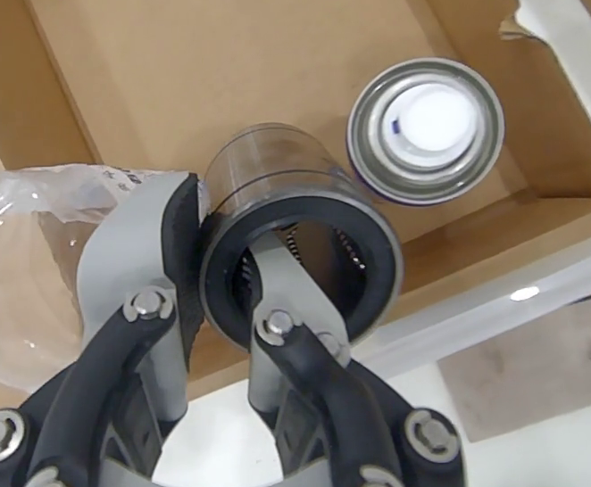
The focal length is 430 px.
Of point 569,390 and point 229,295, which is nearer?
point 229,295

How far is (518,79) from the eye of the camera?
17.7 cm

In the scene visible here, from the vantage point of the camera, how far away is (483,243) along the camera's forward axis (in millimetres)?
181

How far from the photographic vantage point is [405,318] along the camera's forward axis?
0.150 metres

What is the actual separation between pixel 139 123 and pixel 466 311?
0.197 m

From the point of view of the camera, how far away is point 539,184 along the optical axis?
0.206 metres

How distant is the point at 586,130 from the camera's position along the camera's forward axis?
6.09 inches

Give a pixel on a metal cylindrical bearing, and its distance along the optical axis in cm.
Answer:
[277,160], 13.2 cm

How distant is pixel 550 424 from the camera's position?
22.7cm

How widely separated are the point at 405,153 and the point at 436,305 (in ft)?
0.179

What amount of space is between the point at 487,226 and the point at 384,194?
0.094 meters

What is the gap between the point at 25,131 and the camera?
204mm

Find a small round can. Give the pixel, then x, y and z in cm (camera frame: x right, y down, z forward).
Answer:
[425, 131], at (3.2, -2.8, 11.1)

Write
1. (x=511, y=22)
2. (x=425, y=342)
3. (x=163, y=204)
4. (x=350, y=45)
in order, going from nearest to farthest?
(x=163, y=204)
(x=425, y=342)
(x=511, y=22)
(x=350, y=45)

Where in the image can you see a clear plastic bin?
(580,276)

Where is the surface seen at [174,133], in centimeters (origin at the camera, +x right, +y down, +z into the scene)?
(-6.9, -6.3, 23.6)

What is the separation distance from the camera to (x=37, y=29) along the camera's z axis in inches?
9.49

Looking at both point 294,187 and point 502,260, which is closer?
point 294,187

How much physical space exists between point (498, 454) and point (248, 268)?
187 mm

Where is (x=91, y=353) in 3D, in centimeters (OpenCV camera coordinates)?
(-4.0, 2.2, 8.0)
